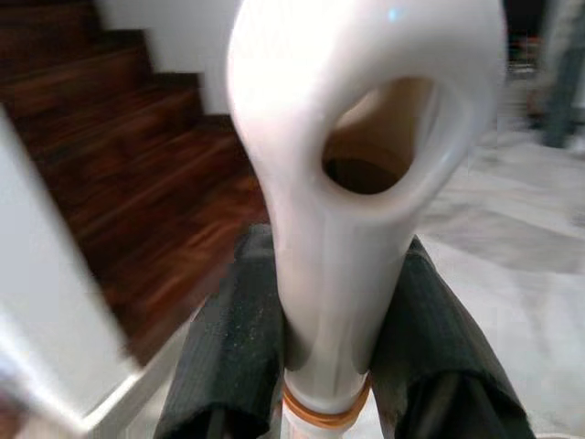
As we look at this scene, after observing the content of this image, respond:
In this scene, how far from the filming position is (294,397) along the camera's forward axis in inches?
3.34

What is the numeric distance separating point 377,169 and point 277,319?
0.100 ft

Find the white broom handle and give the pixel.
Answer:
[338,228]

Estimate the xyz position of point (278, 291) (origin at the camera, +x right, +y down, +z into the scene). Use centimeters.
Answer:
(-0.3, 1.3, 6.7)

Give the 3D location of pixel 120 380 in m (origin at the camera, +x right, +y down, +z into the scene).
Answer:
(-0.399, 0.368, 0.845)

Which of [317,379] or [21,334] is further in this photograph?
[21,334]

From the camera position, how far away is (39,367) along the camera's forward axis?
0.713 meters

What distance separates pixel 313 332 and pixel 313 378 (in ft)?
0.055

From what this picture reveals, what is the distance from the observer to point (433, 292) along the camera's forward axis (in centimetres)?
6.8

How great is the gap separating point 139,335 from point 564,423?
3.095 feet

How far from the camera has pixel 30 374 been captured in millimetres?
765

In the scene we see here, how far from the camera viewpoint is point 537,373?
867 millimetres

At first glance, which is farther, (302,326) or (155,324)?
(155,324)

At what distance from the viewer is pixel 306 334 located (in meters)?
0.066

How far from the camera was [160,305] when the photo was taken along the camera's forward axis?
92.5 centimetres

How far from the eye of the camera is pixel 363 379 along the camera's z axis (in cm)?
8.0

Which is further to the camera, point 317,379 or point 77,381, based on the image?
point 77,381
